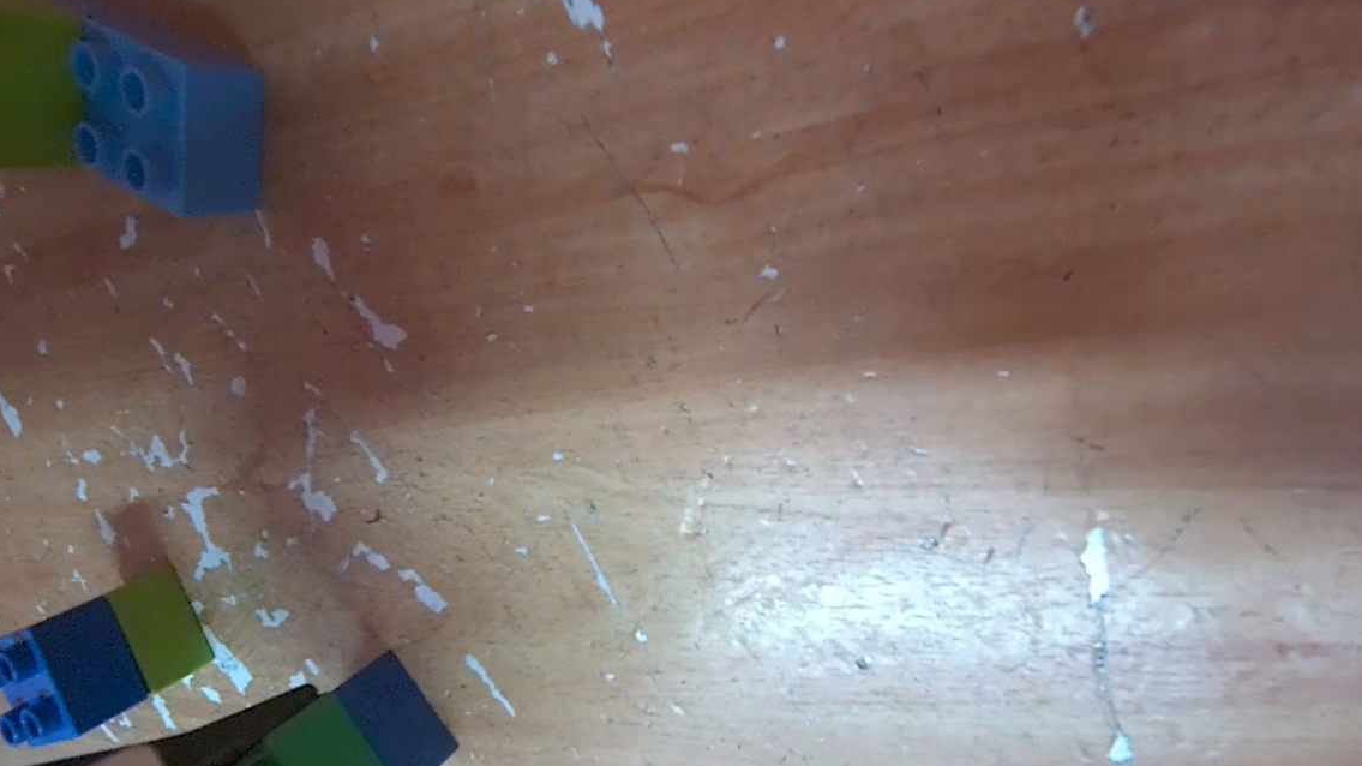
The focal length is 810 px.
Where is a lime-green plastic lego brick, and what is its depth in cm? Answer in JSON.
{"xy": [151, 605], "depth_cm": 27.3}
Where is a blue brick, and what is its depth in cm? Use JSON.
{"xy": [383, 700], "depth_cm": 23.8}
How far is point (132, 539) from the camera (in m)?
0.287
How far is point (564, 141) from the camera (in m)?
0.171
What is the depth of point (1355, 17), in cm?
11.1
